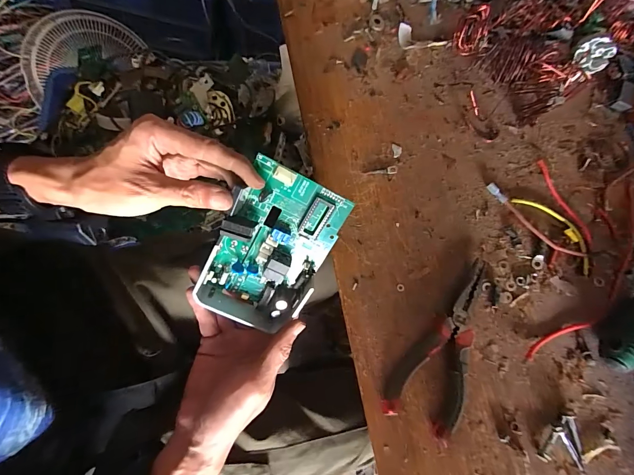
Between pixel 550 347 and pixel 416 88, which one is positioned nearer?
pixel 550 347

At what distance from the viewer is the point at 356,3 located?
1.266 feet

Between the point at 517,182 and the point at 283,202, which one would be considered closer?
the point at 283,202

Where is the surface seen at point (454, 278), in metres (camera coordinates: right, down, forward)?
(0.129, 0.039, 0.301)

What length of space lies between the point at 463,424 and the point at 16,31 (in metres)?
1.720

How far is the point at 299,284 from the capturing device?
29.0 cm

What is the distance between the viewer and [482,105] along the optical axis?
1.147 ft

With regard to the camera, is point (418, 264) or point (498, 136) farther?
point (498, 136)

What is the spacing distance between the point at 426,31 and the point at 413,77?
0.070m

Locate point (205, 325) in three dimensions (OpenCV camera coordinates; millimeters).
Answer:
(-107, 84, 308)

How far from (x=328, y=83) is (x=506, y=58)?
0.192 metres

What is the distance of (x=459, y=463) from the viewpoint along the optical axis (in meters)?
0.261

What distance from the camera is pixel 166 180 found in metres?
0.240

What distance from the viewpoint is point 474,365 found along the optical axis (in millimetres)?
282

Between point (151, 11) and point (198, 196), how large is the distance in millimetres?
1044

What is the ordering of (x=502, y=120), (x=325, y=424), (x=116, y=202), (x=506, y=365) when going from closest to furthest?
(x=116, y=202) → (x=506, y=365) → (x=502, y=120) → (x=325, y=424)

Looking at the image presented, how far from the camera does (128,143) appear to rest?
9.22 inches

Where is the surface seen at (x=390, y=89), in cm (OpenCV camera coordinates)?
(8.2, -16.5, 35.8)

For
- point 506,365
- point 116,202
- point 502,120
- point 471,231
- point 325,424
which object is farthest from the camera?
point 325,424

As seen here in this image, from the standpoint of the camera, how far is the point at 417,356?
27.5 cm

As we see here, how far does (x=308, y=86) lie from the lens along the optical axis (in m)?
0.359

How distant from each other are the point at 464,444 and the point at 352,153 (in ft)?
0.921

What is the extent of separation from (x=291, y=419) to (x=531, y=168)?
38.4 centimetres
